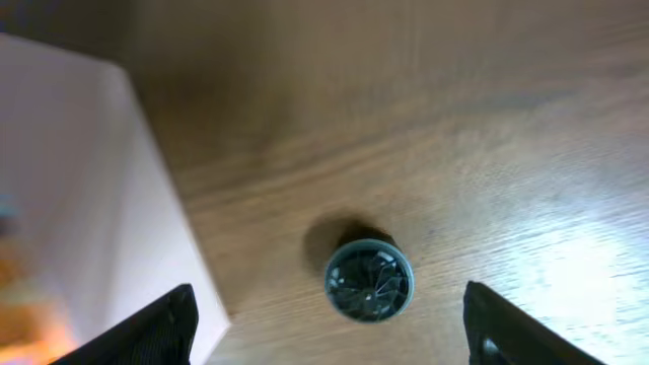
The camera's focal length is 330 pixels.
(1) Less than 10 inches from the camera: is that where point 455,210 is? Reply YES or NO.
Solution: YES
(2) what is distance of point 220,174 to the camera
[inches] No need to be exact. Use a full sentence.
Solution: From where the picture was taken, point 220,174 is about 8 inches away.
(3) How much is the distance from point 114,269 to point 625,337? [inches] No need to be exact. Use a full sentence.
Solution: As the crow flies, point 114,269 to point 625,337 is 11 inches.
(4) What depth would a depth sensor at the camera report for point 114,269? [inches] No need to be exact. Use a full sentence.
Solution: The distance from the camera to point 114,269 is 6 inches.
